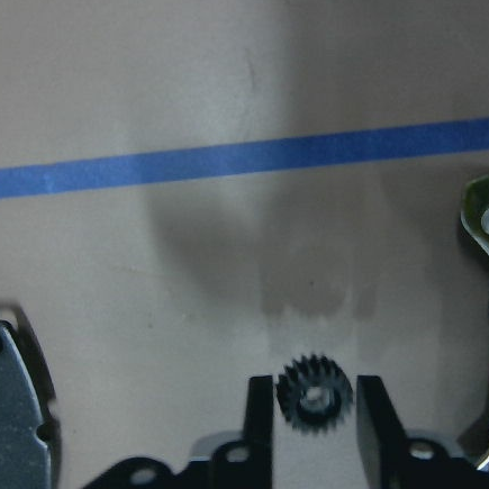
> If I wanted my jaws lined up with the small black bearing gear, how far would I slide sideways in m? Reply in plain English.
Estimate: 0.001 m left.
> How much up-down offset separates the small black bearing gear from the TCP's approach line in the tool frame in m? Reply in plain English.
0.007 m up relative to the gripper axis.
